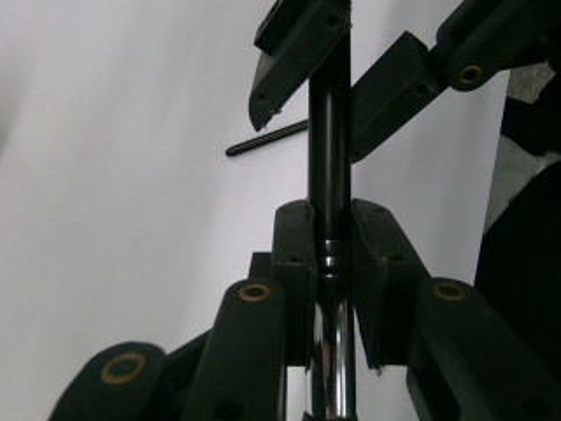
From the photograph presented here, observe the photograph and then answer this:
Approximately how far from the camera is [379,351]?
7.4cm

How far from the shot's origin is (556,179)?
12.06 inches

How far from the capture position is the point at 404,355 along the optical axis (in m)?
0.074

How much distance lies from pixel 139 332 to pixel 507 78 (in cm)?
26.2

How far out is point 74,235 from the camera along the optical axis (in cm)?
21.1

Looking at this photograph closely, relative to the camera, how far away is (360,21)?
23.4cm

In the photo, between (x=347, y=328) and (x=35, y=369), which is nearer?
(x=347, y=328)

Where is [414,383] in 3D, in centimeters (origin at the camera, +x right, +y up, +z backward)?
(2.5, -3.2, -6.9)

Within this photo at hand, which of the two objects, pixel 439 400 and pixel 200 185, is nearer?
pixel 439 400

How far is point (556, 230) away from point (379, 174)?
0.151m

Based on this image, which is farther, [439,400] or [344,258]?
[344,258]

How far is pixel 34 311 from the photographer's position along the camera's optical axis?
0.667 ft

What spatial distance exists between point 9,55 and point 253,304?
0.832 ft

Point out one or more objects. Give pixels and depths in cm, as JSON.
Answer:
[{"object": "black pen", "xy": [328, 132], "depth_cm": 9.2}]

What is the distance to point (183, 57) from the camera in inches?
9.08

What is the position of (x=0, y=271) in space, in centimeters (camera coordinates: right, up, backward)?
(-15.0, -3.2, -20.7)

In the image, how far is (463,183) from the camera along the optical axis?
0.707ft

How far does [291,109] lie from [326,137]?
0.139 meters
